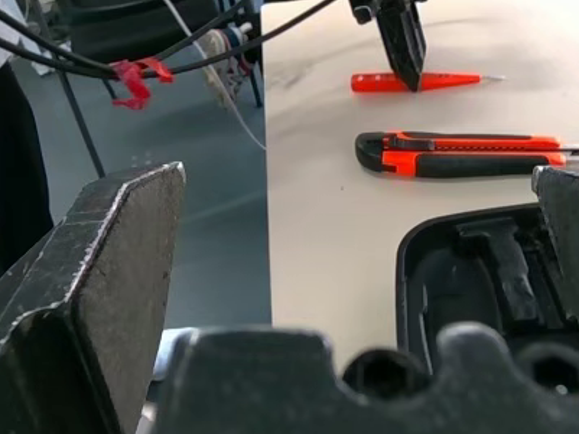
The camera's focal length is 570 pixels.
Give me the depth of the spot at pixel x=546, y=198. Roughly is fine. Spell it out.
Answer:
Ninety-seven millimetres
Find the distance between the spot at pixel x=111, y=238 and the spot at pixel x=484, y=35. Roughly is fine. Spell it out.
Answer:
Four hundred forty-three millimetres
Is it more than 1000 millimetres from the camera to the spot at pixel x=484, y=35? Reply YES or NO.
Answer:
NO
From where this photo was taken, how far away is the spot at pixel x=90, y=281? Roughly is fine. Spell it out.
Answer:
Sixty-five millimetres
